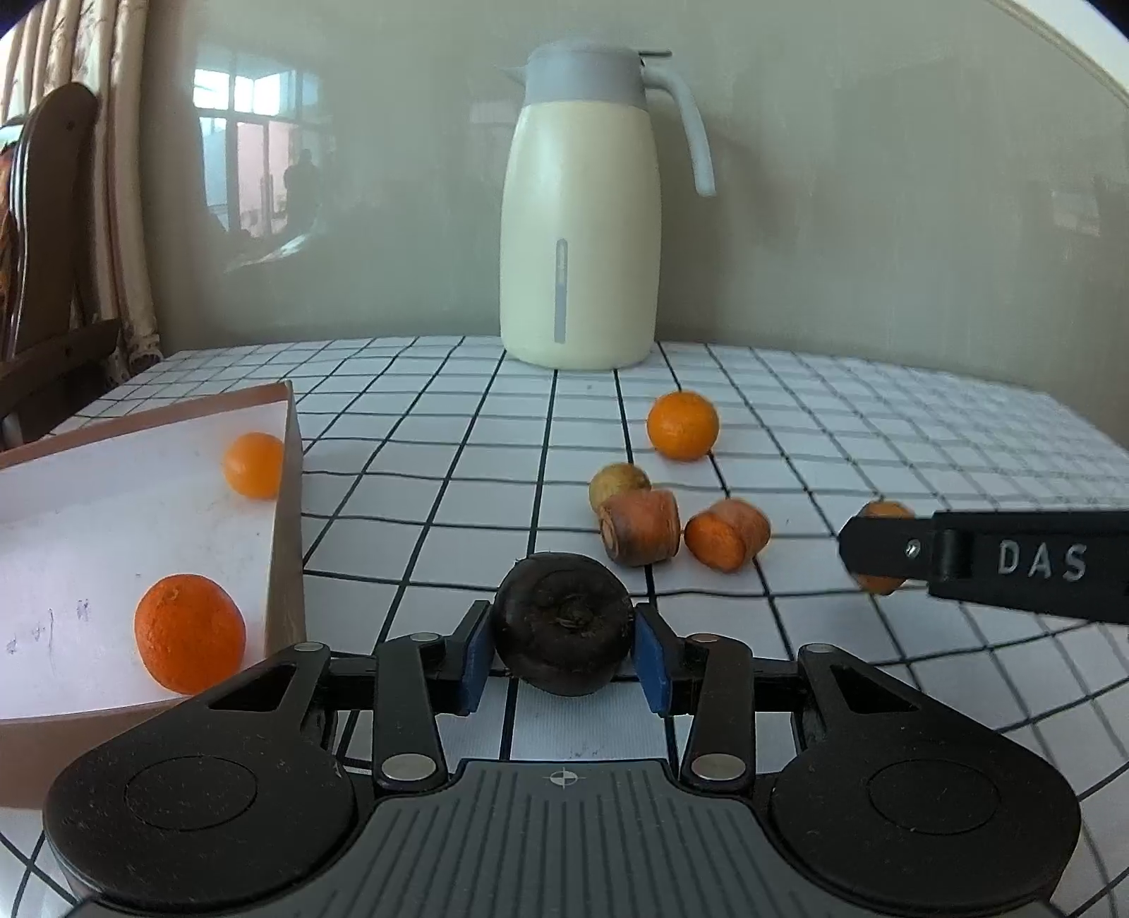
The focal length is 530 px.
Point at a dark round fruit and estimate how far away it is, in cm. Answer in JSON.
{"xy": [562, 616], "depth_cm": 13.2}
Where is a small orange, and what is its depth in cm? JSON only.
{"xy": [190, 633], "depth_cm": 12.2}
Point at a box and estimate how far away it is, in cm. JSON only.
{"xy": [123, 469], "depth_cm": 22.3}
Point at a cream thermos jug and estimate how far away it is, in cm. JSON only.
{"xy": [582, 199], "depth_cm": 34.1}
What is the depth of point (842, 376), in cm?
43.7
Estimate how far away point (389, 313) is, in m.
0.52
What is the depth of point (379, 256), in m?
0.49
